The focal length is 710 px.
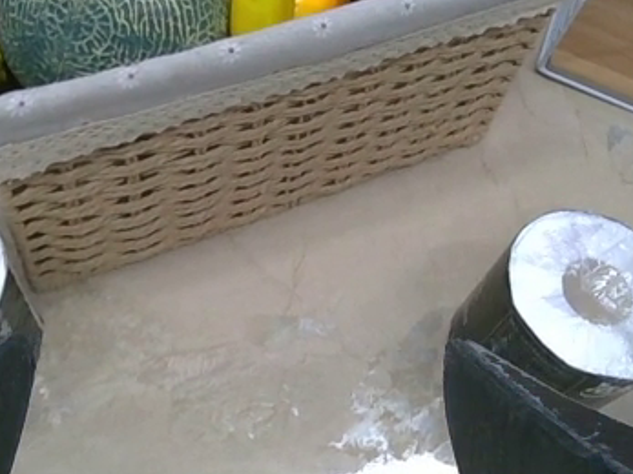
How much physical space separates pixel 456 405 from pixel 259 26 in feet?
0.850

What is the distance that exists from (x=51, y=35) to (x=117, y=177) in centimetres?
8.2

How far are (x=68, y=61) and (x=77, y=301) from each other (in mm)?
173

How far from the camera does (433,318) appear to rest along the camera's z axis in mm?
474

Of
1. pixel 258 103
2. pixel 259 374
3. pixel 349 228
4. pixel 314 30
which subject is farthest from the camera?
pixel 349 228

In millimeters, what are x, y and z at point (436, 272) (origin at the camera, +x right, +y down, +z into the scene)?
(81, 24, 492)

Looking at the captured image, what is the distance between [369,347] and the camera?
45.5 cm

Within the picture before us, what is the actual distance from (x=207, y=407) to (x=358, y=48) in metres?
0.222

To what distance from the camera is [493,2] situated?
389mm

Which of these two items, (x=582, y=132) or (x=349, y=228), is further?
(x=582, y=132)

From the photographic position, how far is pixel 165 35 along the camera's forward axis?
32.2 cm

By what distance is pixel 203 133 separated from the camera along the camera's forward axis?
37.2cm

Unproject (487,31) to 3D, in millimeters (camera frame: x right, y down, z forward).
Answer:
(101, -122, 429)

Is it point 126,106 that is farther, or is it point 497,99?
point 497,99

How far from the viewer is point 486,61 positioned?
458mm

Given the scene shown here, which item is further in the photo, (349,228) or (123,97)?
(349,228)

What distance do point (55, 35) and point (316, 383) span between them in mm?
248

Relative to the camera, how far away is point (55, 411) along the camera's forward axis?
401mm

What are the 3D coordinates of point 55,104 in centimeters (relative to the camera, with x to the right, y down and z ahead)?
(-11.1, -5.6, 29.7)

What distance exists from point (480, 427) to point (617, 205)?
470 millimetres

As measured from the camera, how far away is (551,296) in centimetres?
37.4

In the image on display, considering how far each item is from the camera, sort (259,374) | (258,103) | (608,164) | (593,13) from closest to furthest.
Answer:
(258,103)
(259,374)
(608,164)
(593,13)

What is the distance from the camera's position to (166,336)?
436mm
